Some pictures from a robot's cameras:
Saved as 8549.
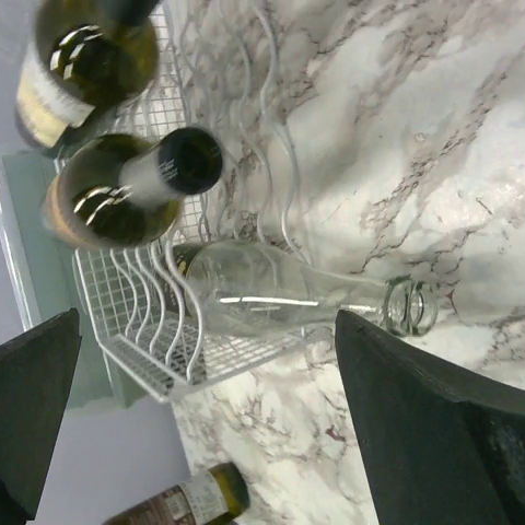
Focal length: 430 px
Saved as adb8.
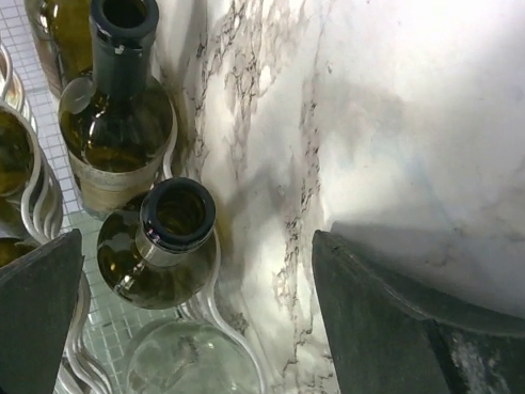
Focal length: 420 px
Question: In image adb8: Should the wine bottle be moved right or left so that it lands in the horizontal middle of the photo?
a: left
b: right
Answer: b

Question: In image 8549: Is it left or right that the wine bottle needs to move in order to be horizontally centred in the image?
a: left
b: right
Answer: b

